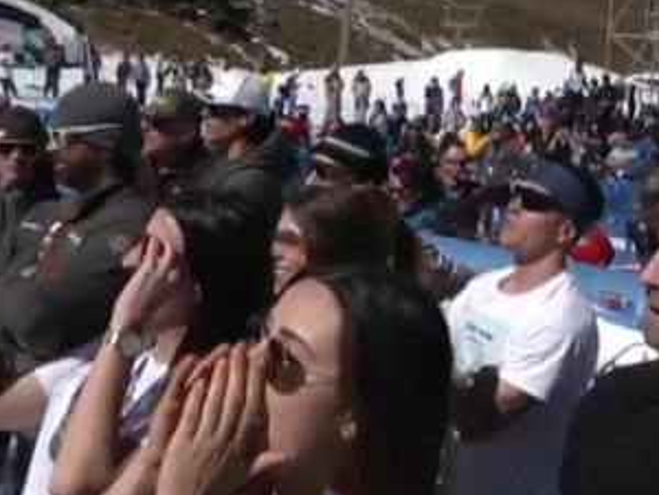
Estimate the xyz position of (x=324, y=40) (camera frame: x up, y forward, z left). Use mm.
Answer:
(10538, 68647, 272)

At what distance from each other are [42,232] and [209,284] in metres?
2.09

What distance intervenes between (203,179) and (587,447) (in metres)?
3.01

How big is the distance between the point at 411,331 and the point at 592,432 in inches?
33.4

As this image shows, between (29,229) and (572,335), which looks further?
(29,229)

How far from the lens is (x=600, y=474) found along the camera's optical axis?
2606 millimetres

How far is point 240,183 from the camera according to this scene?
15.9ft

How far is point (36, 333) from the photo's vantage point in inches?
138

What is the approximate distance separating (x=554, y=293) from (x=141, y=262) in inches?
58.1

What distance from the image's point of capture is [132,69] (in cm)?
3583

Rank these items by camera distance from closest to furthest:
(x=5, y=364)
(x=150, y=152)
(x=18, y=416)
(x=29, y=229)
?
(x=18, y=416) < (x=5, y=364) < (x=29, y=229) < (x=150, y=152)

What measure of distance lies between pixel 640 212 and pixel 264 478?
125cm

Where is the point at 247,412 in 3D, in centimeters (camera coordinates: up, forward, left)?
(-22, 182, 11)

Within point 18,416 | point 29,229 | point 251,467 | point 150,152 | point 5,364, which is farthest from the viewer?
point 150,152

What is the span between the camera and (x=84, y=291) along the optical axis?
3.54m

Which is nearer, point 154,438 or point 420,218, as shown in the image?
point 154,438

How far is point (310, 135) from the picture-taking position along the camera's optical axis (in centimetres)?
2374

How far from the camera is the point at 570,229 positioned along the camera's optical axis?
3.89 meters

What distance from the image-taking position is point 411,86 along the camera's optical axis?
38.6 meters

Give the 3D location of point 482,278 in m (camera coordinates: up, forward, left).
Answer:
(-0.10, 4.28, -0.49)

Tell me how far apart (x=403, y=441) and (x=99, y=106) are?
2.59 meters

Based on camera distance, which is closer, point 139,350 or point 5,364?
point 139,350

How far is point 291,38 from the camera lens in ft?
222
